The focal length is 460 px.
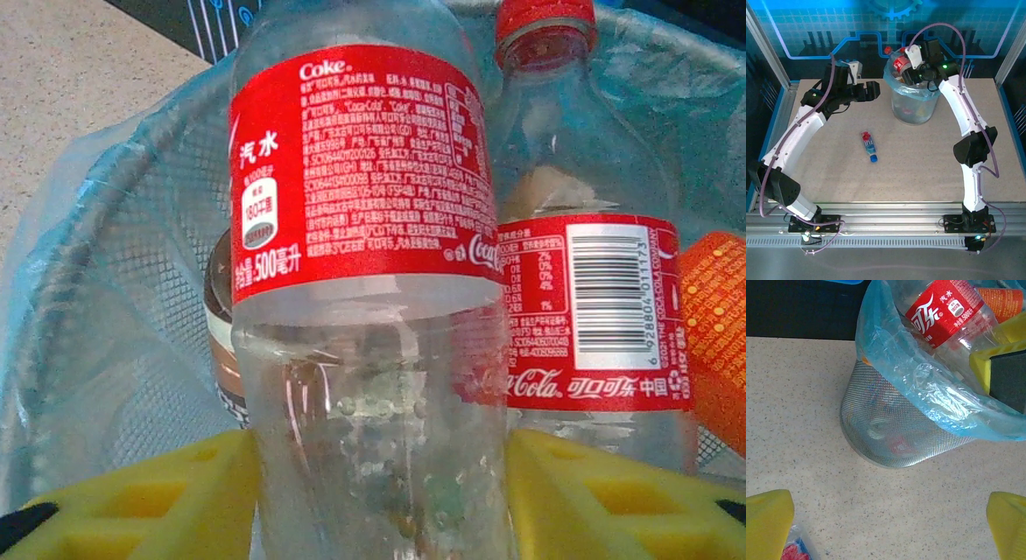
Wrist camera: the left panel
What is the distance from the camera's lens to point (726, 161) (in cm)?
15.6

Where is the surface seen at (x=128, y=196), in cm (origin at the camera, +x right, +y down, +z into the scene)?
(-6.2, -2.2, 11.4)

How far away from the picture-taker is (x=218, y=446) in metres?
0.082

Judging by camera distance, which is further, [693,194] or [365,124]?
[693,194]

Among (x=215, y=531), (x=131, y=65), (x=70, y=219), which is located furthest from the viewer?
(x=131, y=65)

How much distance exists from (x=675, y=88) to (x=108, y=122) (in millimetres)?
485

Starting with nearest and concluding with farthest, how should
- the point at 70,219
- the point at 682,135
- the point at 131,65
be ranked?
the point at 70,219 < the point at 682,135 < the point at 131,65

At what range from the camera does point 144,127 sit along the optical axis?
4.61 inches

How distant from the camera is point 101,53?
48.5cm

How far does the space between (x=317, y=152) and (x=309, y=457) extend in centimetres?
5.0

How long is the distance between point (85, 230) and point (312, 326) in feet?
0.231

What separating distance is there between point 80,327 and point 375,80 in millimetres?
87

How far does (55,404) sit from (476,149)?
0.104m

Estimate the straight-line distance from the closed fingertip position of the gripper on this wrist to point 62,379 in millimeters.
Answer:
73

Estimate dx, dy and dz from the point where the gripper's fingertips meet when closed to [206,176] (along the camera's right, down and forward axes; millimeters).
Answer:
(-50, -66, 38)

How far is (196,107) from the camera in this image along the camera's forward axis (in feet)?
0.407

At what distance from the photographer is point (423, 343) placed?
7.2cm

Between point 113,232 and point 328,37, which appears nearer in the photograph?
point 328,37

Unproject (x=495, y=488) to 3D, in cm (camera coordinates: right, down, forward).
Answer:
(2.1, 3.6, 8.0)

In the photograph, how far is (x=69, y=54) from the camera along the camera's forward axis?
1.577 feet

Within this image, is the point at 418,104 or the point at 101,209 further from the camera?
the point at 101,209

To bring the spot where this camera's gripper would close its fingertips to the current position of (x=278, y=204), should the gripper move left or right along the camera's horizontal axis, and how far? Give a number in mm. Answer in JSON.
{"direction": "left", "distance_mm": 18}

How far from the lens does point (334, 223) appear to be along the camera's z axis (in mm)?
73

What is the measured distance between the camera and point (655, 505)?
67mm

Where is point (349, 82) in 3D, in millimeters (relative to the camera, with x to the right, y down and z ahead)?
(-4, -34, 77)

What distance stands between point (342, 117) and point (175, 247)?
0.076m

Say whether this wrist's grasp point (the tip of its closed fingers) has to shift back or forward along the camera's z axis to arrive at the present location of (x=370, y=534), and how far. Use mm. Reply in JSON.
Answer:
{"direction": "back", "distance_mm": 20}
